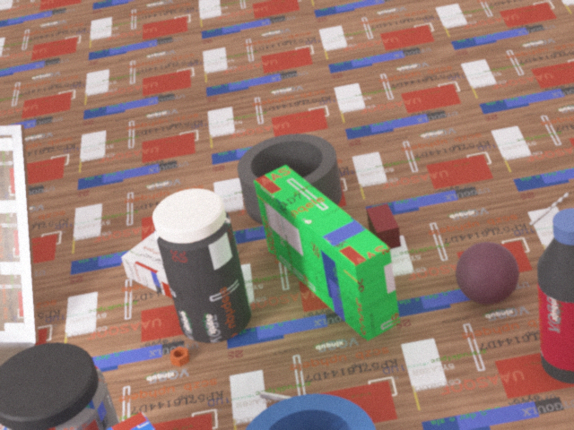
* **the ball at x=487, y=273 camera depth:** 104.8 cm.
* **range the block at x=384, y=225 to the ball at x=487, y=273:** 14.8 cm.
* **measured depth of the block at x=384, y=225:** 116.4 cm.
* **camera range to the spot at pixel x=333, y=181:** 122.4 cm.
